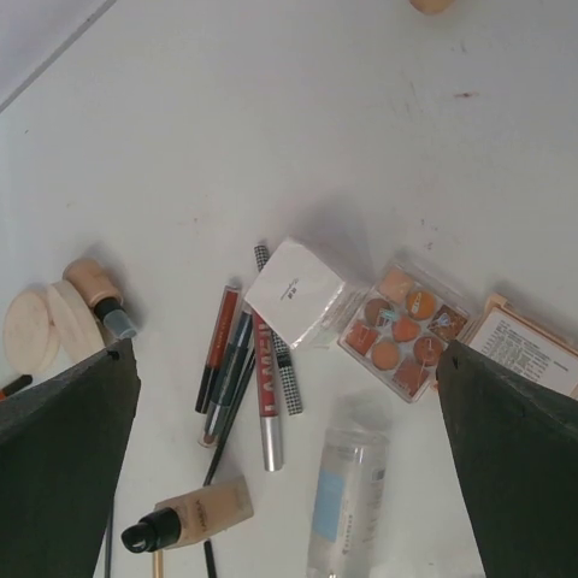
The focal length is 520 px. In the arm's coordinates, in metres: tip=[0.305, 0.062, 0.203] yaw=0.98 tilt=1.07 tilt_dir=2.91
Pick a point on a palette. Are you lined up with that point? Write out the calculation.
Palette: at (411, 318)
Going straight down, the gripper lands at: (466, 337)
Error right in the picture ≈ -0.034 m
Error up in the picture ≈ 0.012 m
Picture right, in the arm's axes = (cos(yaw), sin(yaw)) = (cos(0.98), sin(0.98)) = (0.557, 0.830)
Picture up, in the arm's axes = (-sin(yaw), cos(yaw)) = (-0.830, 0.557)
Move = error right × picture right + error up × picture up = -0.034 × (0.557, 0.830) + 0.012 × (-0.830, 0.557) = (-0.029, -0.022) m
Target = tip + move = (0.305, 0.062) + (-0.029, -0.022) = (0.276, 0.040) m
Length of the move = √((-0.029)² + (-0.022)²) = 0.036 m
Lined up (within 0.02 m)? 0.036 ≥ 0.02, so no
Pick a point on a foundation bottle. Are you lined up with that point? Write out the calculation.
Foundation bottle: at (192, 517)
Going straight down, the gripper lands at: (466, 337)
Error right in the picture ≈ -0.166 m
Error up in the picture ≈ -0.119 m
Picture right, in the arm's axes = (cos(yaw), sin(yaw)) = (cos(0.98), sin(0.98)) = (0.557, 0.830)
Picture up, in the arm's axes = (-sin(yaw), cos(yaw)) = (-0.830, 0.557)
Move = error right × picture right + error up × picture up = -0.166 × (0.557, 0.830) + (-0.119) × (-0.830, 0.557) = (0.006, -0.204) m
Target = tip + move = (0.305, 0.062) + (0.006, -0.204) = (0.311, -0.142) m
Length of the move = √(0.006² + (-0.204)²) = 0.204 m
Lined up (within 0.02 m)? 0.204 ≥ 0.02, so no
